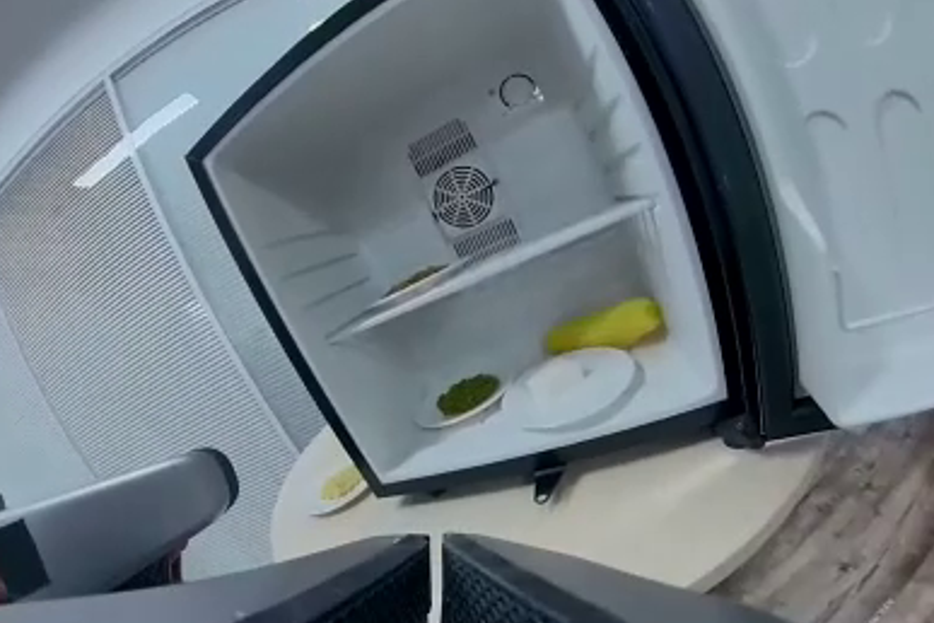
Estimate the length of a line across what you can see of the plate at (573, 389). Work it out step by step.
Actual size ≈ 14.9 cm
Edges: (507, 406), (638, 373)
Apparent size = √((638 - 507)² + (406 - 373)²) = 135 px
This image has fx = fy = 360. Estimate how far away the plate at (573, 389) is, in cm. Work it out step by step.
Depth = focal length × actual size / apparent size = 360 × 14.9 / 135 = 39.7 cm
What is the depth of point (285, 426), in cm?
145.7
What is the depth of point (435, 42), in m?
0.29
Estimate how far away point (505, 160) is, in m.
0.43
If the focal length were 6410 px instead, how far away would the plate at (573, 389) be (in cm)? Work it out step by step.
Depth = focal length × actual size / apparent size = 6410 × 14.9 / 135 = 707.5 cm
